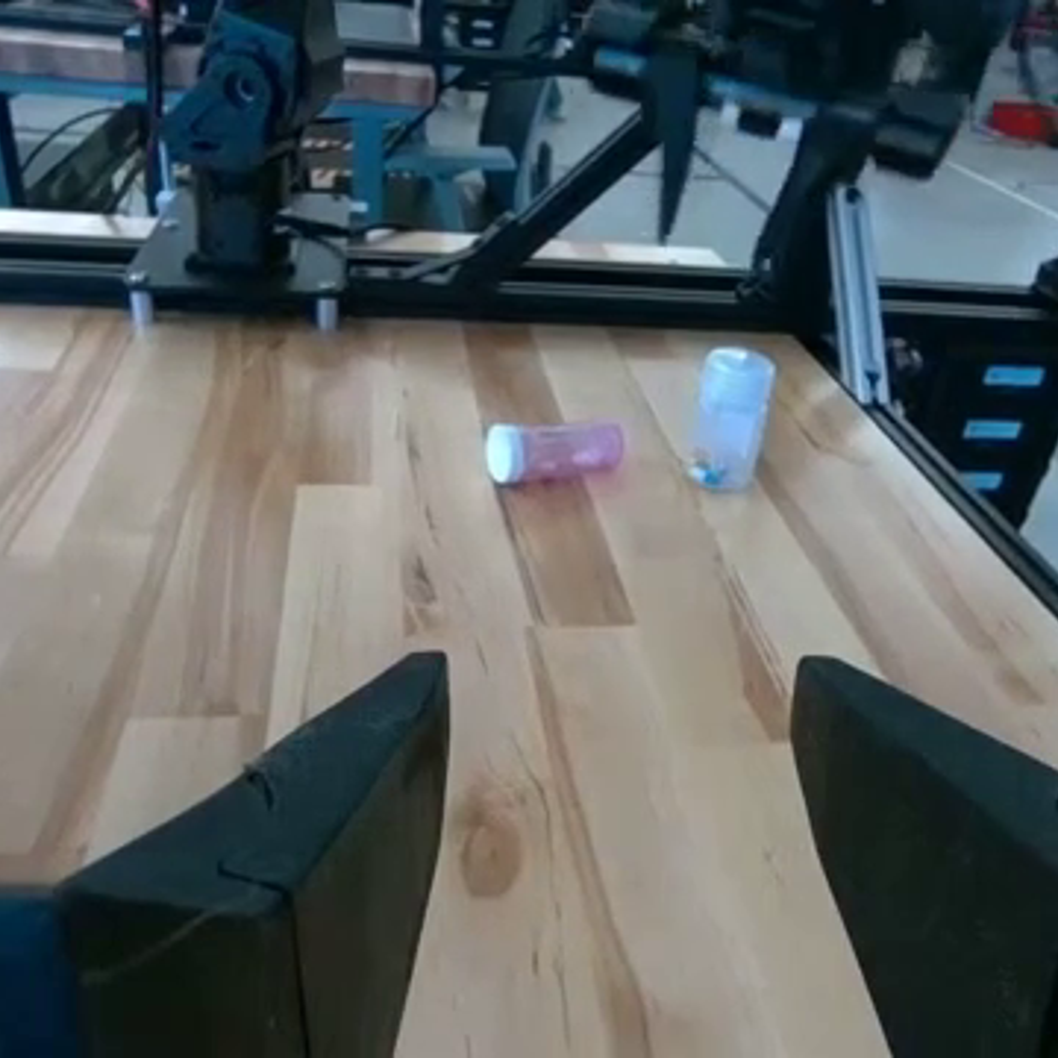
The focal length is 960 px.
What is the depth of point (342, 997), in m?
0.067
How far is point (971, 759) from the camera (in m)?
0.078
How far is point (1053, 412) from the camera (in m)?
0.703
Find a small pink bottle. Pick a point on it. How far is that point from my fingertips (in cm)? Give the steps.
Where the fingertips would meet: at (641, 703), depth ≈ 11.0 cm
Small pink bottle: at (536, 454), depth ≈ 43.7 cm
Forward = object depth - fingertip depth = 43.7 - 11.0 = 32.7 cm
Right of the fingertips ≈ -1.8 cm
Down from the fingertips ≈ -5.7 cm
Straight-line distance = √(forward² + right² + down²) = √(32.7² + (-1.8)² + (-5.7)²) = 33.2 cm
